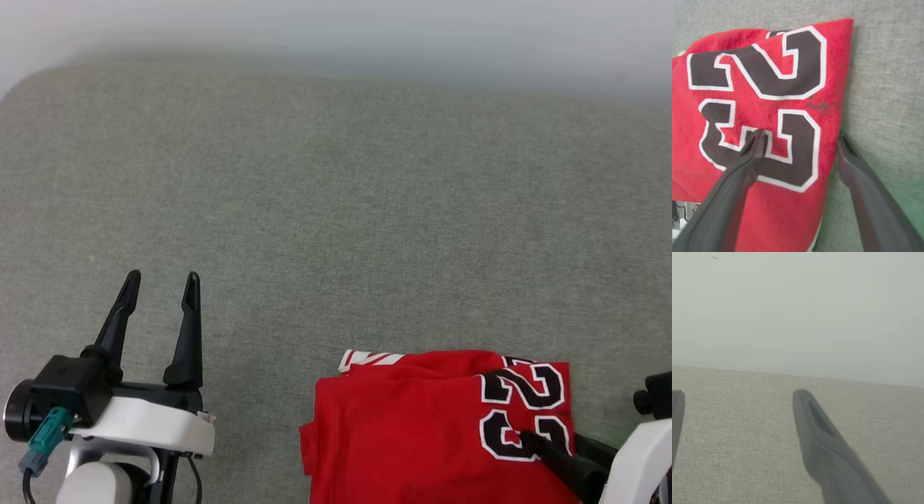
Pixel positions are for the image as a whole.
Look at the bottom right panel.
Operator: Can you tell if the spot at (778,429) is closer to the camera than the spot at (828,434)? Yes or no?
Robot: No.
Operator: Camera-to-spot at (920,344) range? A rough figure will do.
Robot: 68 cm.
Operator: I'd like the distance from the camera to the spot at (911,344). A rough figure will do.
Robot: 67 cm.
Operator: Compare the depth of the spot at (911,417) and the spot at (686,354). Which is farther?
Robot: The spot at (686,354).
Operator: What distance separates the spot at (818,383) from the camera? A rough figure will do.
Robot: 46 cm.
